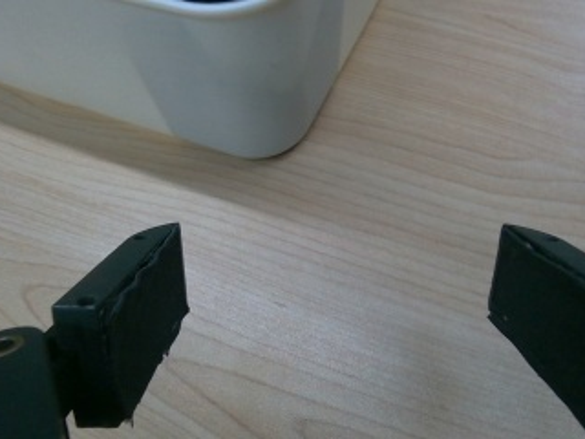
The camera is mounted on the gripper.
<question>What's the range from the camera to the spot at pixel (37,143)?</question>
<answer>196 millimeters</answer>
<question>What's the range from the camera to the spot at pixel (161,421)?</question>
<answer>130 millimeters</answer>
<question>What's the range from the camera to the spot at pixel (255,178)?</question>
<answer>174 millimeters</answer>
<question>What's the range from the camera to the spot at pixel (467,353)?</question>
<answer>132 millimeters</answer>
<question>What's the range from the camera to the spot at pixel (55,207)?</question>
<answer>176 millimeters</answer>
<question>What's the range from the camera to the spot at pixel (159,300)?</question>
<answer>83 millimeters</answer>
